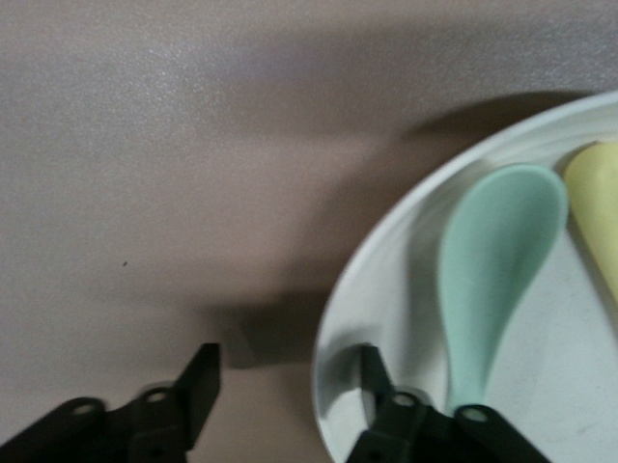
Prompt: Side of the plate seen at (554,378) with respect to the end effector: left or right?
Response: Right

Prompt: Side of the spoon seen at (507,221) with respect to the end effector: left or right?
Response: Right

